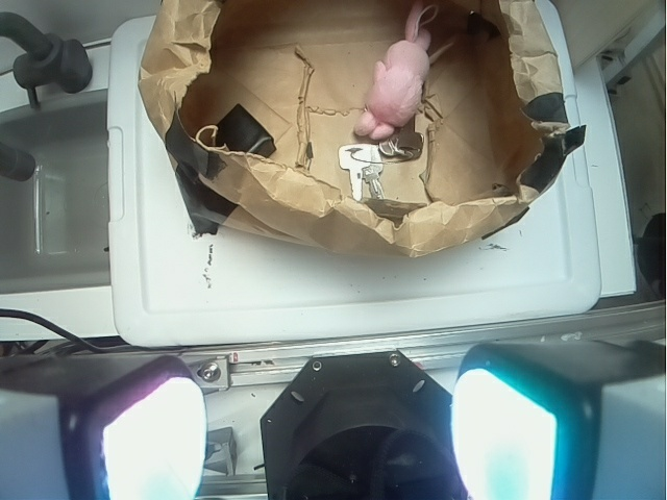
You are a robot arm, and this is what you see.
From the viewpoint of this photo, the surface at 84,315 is 0.295 metres away.
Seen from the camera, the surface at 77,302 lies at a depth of 0.296 metres.
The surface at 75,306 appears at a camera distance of 0.296 metres.
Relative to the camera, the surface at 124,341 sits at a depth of 0.293 metres.
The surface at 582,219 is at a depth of 0.277 metres.
